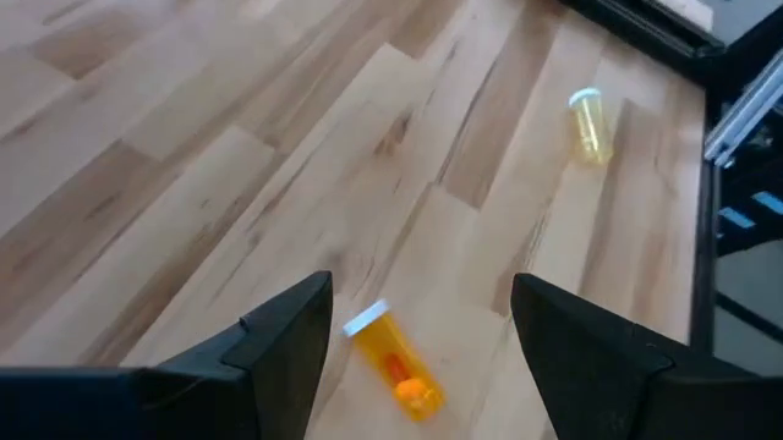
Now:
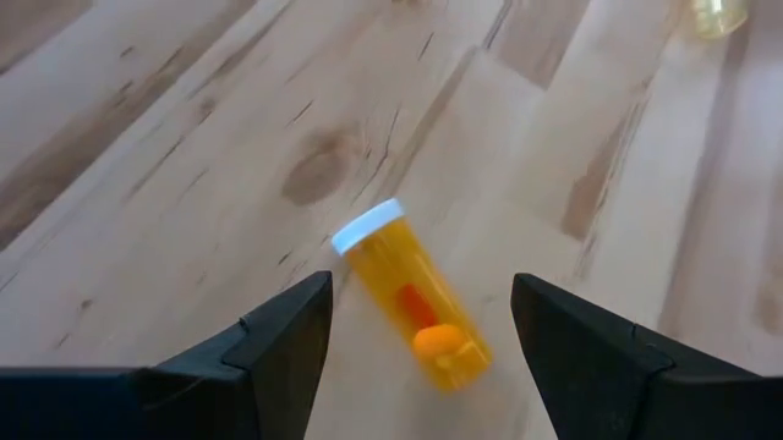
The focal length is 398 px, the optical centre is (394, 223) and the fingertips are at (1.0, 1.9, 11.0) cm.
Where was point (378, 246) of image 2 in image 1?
[373, 331]
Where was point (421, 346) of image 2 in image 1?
[399, 394]
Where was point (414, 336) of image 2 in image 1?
[395, 387]
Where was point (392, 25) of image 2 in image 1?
[375, 170]
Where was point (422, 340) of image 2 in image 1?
[400, 389]
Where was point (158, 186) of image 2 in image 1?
[228, 295]
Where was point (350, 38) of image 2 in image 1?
[348, 182]
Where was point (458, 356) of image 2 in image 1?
[423, 399]
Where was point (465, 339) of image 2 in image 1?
[428, 387]
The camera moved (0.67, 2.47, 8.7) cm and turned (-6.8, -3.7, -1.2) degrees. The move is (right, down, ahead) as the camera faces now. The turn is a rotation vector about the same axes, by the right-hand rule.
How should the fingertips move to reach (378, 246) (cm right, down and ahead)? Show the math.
Match in image 1: (373, 331)
Lens distortion: small
With the camera's turn undone = (373, 331) rotated by (6.8, 3.7, 1.2) degrees = (397, 281)
Parallax in y = 281 - 246 = 35 px
Pixels from centre = 281 - 223 = 58 px
Depth = (focal length * move down - pixels from centre * move ahead) / parallax = (398 * 2.47 - 58 * 8.7) / 35 = (983.06 - 504.6) / 35 = 478.46 / 35 = 13.7 cm
Right of the camera = (x - centre x) * depth / focal length = (378 - 394) * 13.7 / 398 = -0.6 cm
Down from the camera = (y - centre y) * depth / focal length = (246 - 223) * 13.7 / 398 = 0.8 cm
From the fingertips = (right, down, depth) - fingertips = (-0.6, 0.8, 13.7) - (1.0, 1.9, 11.0) = (-1.6, -1.1, 2.7) cm
Is that point where the fingertips would close? no
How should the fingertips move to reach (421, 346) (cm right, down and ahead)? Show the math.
Match in image 1: (399, 394)
Lens distortion: small
With the camera's turn undone = (399, 394) rotated by (6.8, 3.7, 1.2) degrees = (421, 341)
Parallax in y = 341 - 346 = -5 px, too small to triangulate
Depth by eye ≈ 13.7 cm
Right of the camera = (x - centre x) * depth / focal length = (421 - 394) * 13.7 / 398 = 0.9 cm
Down from the camera = (y - centre y) * depth / focal length = (346 - 223) * 13.7 / 398 = 4.2 cm
From the fingertips = (right, down, depth) - fingertips = (0.9, 4.2, 13.7) - (1.0, 1.9, 11.0) = (-0.1, 2.3, 2.7) cm
Is that point where the fingertips would close? no
